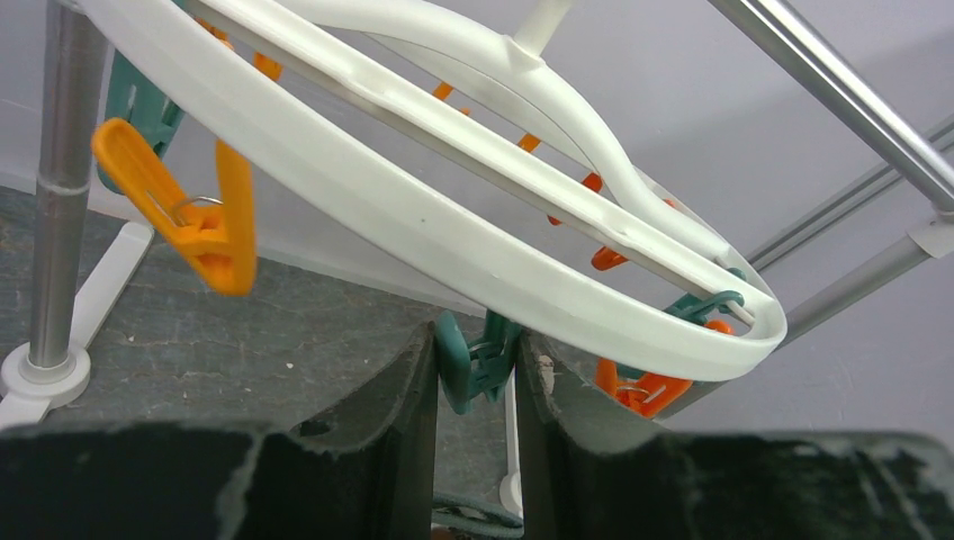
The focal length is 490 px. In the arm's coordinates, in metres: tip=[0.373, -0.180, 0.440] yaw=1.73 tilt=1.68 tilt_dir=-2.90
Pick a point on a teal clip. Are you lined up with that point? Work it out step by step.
Teal clip: pixel (483, 362)
Going straight down, the gripper lands: below the image
Gap right in the image ≈ -0.004 m
Gap up in the image ≈ -0.017 m, ignoring height (the point only appears above the landing spot because of the viewpoint)
Image right, in the arm's axes = (cos(yaw), sin(yaw)) = (cos(1.73), sin(1.73)) = (-0.159, 0.987)
Image up, in the arm's axes = (-sin(yaw), cos(yaw)) = (-0.987, -0.159)
Move = gap right × image right + gap up × image up = -0.004 × (-0.159, 0.987) + (-0.017) × (-0.987, -0.159) = (0.017, -0.001) m
New position = tip + move = (0.373, -0.180) + (0.017, -0.001) = (0.390, -0.181) m
Distance to move = √(0.017² + (-0.001)²) = 0.017 m
Lined up (within 0.02 m)? 0.017 < 0.02, so yes
